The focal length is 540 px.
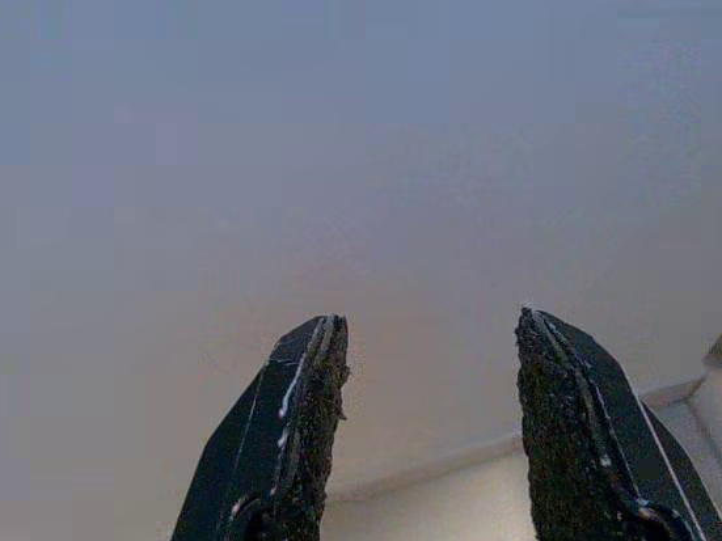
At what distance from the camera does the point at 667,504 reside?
0.201 feet

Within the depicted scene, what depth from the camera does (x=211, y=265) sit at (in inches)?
10.63

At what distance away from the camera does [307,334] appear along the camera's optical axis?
9.7cm

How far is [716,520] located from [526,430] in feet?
0.14

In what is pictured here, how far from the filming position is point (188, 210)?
237mm

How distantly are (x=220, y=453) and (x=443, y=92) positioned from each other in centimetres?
17.8

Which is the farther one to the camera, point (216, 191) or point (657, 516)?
point (216, 191)

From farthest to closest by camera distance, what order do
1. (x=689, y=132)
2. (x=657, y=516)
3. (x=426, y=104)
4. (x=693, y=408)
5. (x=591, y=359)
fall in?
(x=693, y=408) → (x=689, y=132) → (x=426, y=104) → (x=591, y=359) → (x=657, y=516)

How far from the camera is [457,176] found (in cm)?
25.3

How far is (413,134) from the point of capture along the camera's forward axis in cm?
22.7

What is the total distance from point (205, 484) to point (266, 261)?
0.21 meters

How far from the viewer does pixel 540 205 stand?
0.28 meters

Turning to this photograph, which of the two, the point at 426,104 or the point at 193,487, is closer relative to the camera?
the point at 193,487

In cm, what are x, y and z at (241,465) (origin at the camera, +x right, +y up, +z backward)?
(-1.5, -2.5, -6.9)

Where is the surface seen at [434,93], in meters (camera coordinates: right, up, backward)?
(0.029, 0.070, -0.211)

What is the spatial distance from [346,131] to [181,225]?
8.8 centimetres

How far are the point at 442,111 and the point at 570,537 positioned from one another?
17.8cm

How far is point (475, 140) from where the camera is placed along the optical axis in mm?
237

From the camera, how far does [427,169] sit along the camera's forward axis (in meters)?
0.25

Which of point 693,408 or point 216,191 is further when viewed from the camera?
point 693,408

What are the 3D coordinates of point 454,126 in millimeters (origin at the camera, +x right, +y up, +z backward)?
(40, 62, -227)

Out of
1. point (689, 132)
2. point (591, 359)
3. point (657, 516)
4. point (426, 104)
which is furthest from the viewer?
point (689, 132)
